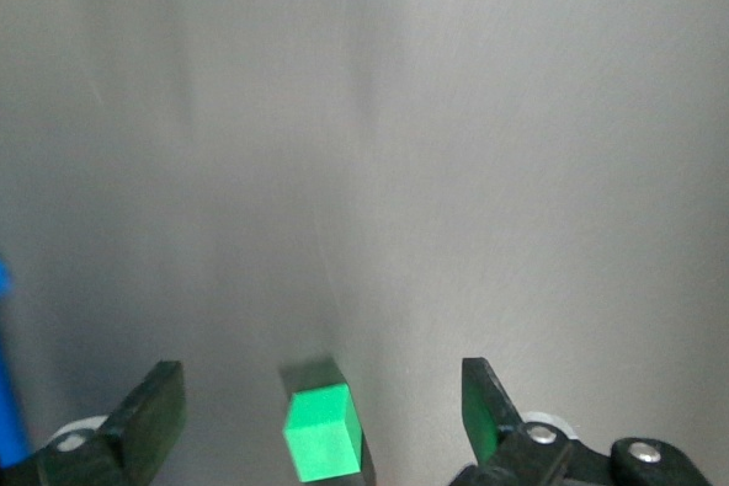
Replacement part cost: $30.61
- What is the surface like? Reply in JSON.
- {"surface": "smooth, plain", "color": "grey"}
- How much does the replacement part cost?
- $30.61
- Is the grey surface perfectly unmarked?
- No, it has some faint scratches and blurry darker patches.
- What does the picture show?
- A green cube sits on a grey surface between two dark gripper fingers, with something blue at the left edge.
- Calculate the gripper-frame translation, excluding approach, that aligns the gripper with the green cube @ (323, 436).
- left 0.3 in and down 2.7 in
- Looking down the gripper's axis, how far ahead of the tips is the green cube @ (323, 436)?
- 3.6 in
